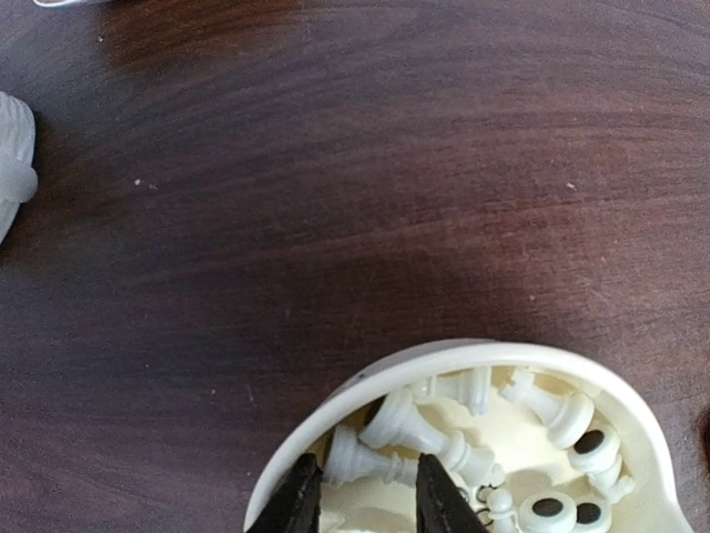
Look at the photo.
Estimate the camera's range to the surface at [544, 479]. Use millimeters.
95 millimeters.
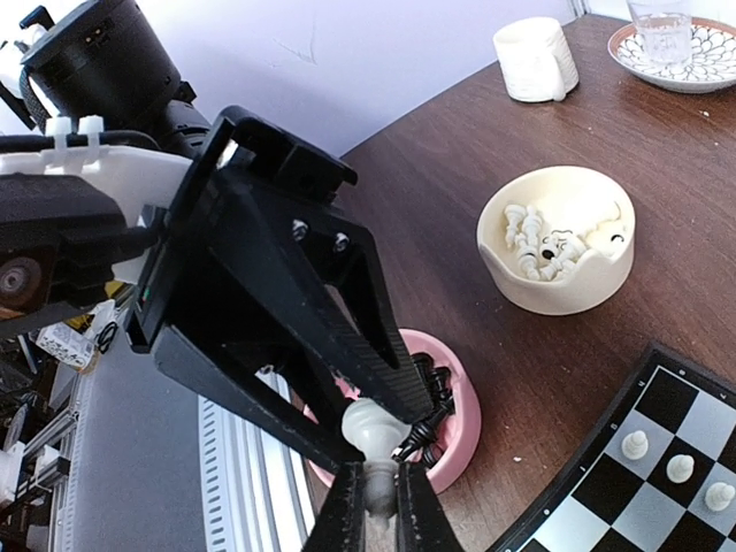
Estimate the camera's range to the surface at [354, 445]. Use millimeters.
103 millimeters.
